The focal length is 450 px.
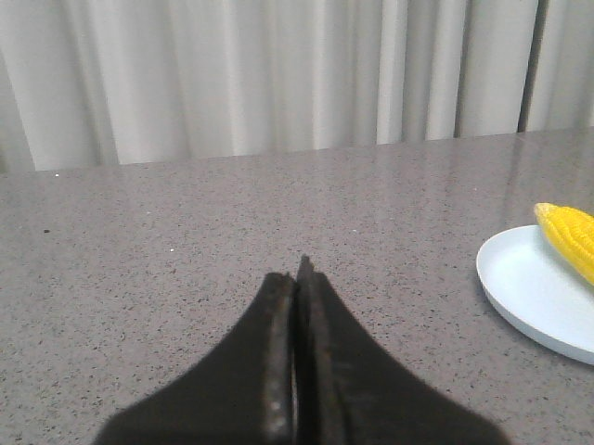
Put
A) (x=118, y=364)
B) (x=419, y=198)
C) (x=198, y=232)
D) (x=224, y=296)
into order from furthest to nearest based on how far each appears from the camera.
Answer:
(x=419, y=198), (x=198, y=232), (x=224, y=296), (x=118, y=364)

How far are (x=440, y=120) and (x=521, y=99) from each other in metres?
0.14

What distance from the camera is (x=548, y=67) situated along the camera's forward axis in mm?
751

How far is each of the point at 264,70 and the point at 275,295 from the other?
0.64m

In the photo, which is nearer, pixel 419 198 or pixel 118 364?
pixel 118 364

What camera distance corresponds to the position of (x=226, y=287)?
417 millimetres

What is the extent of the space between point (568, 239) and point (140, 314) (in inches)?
14.83

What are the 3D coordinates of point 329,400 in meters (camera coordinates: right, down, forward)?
(0.005, 0.030, 0.068)

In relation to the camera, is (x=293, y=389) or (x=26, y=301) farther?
(x=26, y=301)

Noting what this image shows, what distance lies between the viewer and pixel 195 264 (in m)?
0.45

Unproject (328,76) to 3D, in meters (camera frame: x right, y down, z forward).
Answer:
(0.047, -0.195, 0.706)

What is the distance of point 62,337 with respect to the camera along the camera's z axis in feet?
1.20

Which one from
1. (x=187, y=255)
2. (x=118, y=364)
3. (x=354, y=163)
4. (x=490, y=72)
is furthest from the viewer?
(x=490, y=72)

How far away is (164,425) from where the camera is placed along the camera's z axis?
0.06 metres

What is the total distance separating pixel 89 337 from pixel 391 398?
36.0 cm

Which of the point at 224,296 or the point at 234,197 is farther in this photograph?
the point at 234,197

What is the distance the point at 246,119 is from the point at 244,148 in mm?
49

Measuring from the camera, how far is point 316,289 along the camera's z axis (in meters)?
0.10

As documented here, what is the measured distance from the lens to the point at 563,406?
11.43 inches

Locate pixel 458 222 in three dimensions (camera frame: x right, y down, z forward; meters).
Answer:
(0.178, 0.022, 0.508)

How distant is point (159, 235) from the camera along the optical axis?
1.667ft

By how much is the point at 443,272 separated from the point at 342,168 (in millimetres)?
280

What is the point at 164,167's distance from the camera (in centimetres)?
69.9
